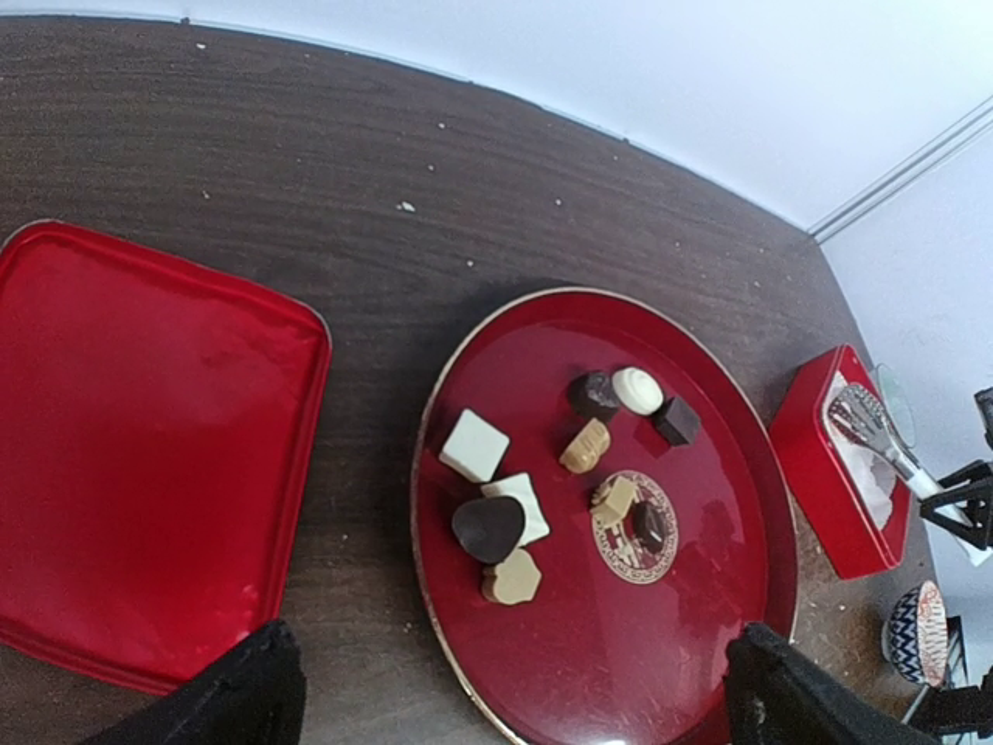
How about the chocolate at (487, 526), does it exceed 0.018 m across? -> yes
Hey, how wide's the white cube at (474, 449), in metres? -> 0.028 m
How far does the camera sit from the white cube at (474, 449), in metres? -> 0.248 m
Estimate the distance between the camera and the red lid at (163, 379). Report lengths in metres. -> 0.200 m
